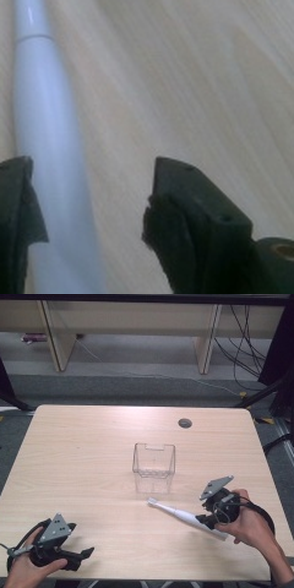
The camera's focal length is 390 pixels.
Q: How far is the white handle at <48, 126> away from the surface at <147, 13> in centimetres?
A: about 7.8 cm
Q: In this picture, how far from the camera is the white handle at <48, 126> in centimetres?
A: about 13.8 cm
Q: I need to know: is the surface at <25, 32> nearer the camera than the surface at <71, 213> is?
A: no
Q: Camera-to-surface at <179, 13> range in centimetres?
A: about 18.7 cm
Q: Could you work out the distance between the surface at <208, 162> and the surface at <250, 114> in centimetres?
A: about 3.1 cm
Q: Give me the range from the camera to the surface at <250, 114>. (Unit: centimetres)
A: about 18.8 cm
